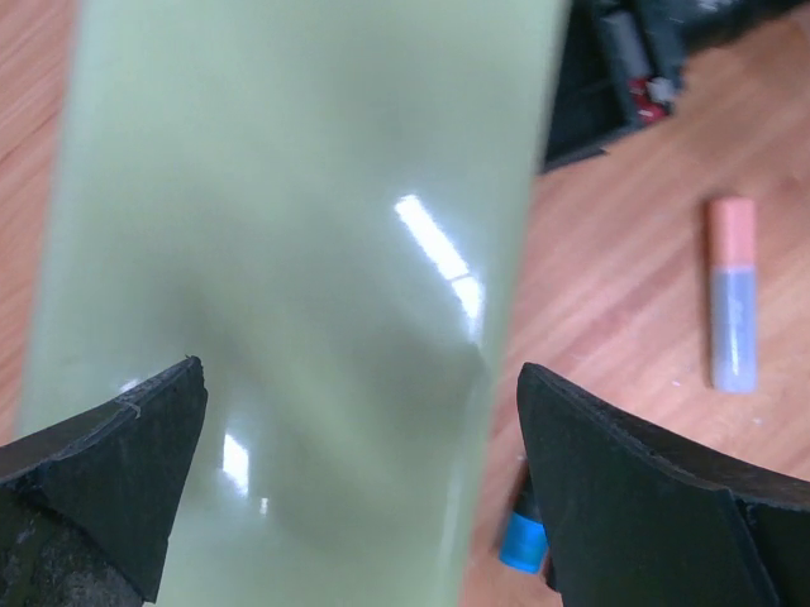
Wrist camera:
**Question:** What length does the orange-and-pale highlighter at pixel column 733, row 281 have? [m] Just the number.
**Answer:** 0.117

